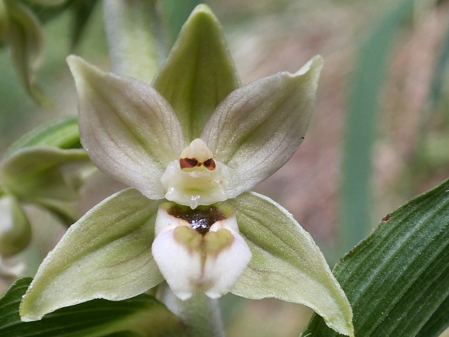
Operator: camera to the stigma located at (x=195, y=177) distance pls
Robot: 0.05 m from the camera.
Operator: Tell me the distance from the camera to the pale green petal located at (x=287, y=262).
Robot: Close to 0.05 m.
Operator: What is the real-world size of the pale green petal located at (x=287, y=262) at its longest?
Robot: Roughly 0.01 m.
